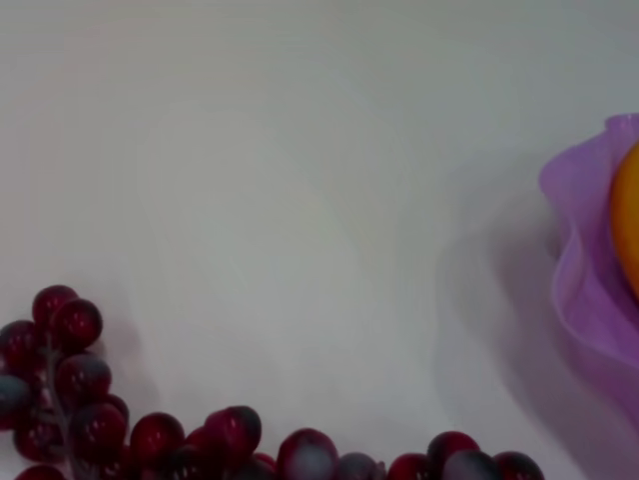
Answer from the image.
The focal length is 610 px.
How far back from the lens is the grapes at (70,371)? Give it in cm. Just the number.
22.5
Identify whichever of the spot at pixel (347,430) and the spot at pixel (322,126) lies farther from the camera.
spot at pixel (322,126)
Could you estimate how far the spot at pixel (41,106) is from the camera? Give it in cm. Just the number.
34.3
